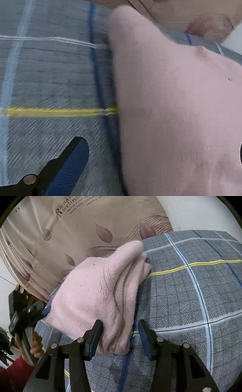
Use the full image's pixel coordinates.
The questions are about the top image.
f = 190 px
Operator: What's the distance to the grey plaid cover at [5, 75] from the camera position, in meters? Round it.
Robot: 0.18 meters
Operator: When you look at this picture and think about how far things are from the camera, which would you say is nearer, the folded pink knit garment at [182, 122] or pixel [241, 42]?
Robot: the folded pink knit garment at [182, 122]
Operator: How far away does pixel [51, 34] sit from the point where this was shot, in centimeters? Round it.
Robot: 24 centimeters
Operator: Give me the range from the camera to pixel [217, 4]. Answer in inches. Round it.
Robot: 13 inches
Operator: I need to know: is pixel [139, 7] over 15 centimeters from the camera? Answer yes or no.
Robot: yes
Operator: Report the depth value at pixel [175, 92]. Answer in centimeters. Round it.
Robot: 14 centimeters
